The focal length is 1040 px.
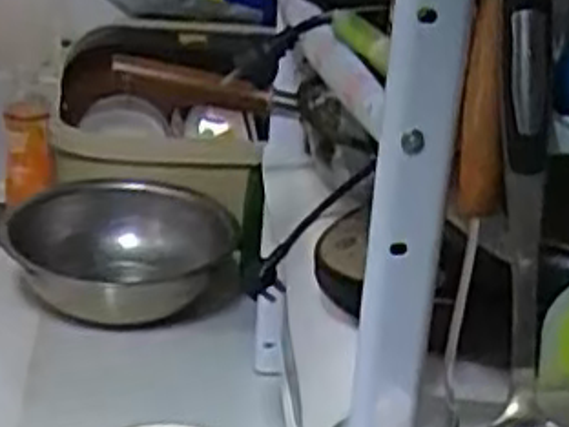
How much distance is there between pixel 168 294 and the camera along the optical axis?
48.45 inches

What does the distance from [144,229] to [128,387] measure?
228 mm

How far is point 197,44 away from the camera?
1.496 metres

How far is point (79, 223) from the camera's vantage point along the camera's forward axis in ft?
4.352

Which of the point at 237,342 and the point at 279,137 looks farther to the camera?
the point at 237,342

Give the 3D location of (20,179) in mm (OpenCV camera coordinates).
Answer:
(-375, -48, 1505)

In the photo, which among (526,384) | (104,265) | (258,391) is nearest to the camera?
(526,384)

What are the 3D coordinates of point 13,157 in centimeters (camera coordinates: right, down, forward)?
(-38.1, -7.8, 148.7)

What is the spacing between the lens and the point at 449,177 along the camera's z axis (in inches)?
21.40

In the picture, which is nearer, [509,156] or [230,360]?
[509,156]

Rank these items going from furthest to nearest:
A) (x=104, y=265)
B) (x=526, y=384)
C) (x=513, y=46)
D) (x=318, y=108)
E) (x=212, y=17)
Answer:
(x=212, y=17), (x=104, y=265), (x=318, y=108), (x=526, y=384), (x=513, y=46)

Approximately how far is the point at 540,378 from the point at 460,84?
0.175 meters

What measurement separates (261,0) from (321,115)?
58.6 centimetres

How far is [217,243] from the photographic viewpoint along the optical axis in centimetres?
134.4

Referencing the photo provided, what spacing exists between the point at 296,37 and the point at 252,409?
0.519 m

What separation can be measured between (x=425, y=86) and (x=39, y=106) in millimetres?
980

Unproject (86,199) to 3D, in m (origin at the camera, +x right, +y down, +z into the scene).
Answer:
(-0.247, -0.017, 1.313)

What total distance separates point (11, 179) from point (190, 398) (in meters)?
0.485

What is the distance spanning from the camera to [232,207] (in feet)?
4.491

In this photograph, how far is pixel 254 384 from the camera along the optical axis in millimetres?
1159

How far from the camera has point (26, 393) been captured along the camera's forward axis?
1.205 meters

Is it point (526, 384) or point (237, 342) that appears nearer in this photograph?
point (526, 384)

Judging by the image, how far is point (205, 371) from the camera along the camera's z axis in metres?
1.221
